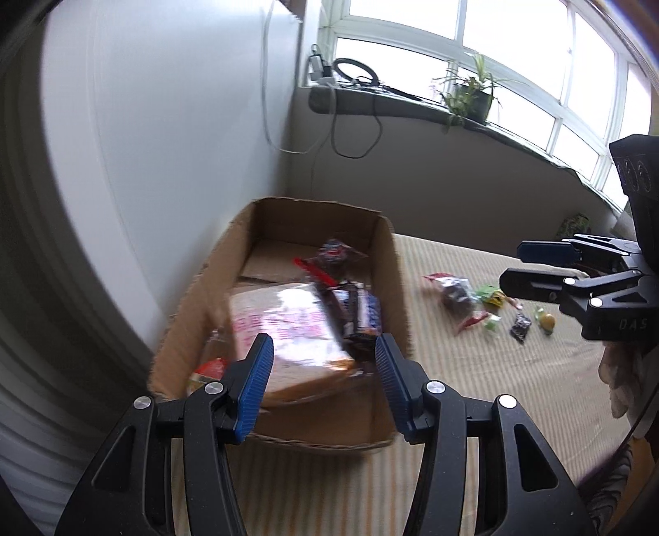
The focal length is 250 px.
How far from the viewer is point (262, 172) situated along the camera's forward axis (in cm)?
45.4

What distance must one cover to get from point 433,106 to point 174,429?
31.94 inches

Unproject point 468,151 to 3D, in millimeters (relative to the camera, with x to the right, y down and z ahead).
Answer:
(424, -361, 598)

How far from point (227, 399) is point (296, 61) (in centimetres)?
73.0

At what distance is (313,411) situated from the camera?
181 millimetres

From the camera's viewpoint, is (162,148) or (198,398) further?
(162,148)

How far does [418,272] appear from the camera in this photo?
1.055ft

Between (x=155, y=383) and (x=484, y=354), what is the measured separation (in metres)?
0.310

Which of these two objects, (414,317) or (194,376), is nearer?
(194,376)

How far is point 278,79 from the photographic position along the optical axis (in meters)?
0.403

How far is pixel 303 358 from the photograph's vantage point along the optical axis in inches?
6.84

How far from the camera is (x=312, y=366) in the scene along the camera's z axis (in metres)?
0.169

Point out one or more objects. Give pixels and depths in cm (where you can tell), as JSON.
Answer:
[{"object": "open brown cardboard box", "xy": [396, 288], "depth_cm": 22.0}, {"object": "potted green plant", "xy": [473, 99], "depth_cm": 50.4}, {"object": "grey window ledge", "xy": [412, 109]}]

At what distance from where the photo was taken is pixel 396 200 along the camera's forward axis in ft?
2.410

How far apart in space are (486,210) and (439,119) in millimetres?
351

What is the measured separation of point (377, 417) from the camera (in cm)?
17.4

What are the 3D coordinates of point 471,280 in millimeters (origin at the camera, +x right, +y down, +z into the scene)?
(212, 10, 322)

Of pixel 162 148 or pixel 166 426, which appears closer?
pixel 166 426
